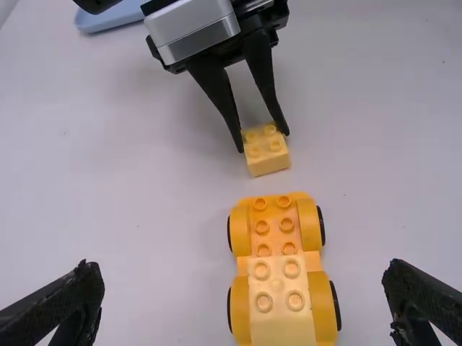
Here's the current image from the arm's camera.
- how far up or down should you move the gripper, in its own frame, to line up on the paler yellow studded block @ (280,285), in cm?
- down: 4.2 centimeters
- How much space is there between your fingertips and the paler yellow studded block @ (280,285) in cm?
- 5.9 centimeters
